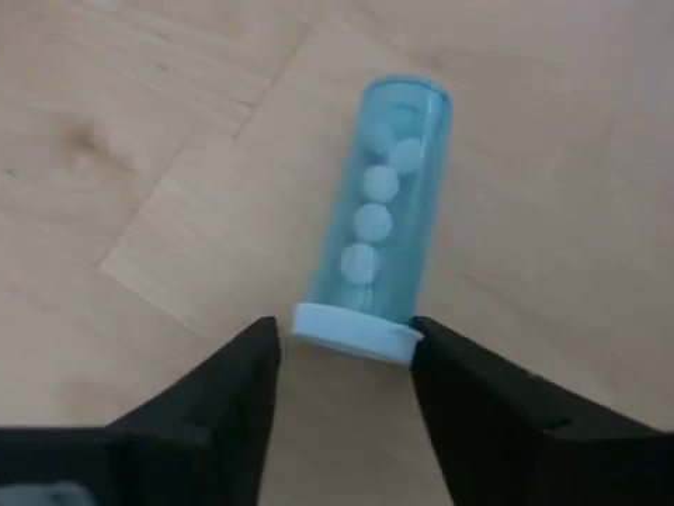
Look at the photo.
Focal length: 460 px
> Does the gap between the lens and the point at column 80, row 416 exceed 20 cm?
No.
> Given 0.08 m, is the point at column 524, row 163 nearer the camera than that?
No.
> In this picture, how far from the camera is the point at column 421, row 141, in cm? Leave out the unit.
10.6
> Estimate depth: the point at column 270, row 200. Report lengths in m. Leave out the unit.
0.117
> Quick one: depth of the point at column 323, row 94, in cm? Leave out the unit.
12.5
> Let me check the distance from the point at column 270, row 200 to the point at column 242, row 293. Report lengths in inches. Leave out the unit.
1.0
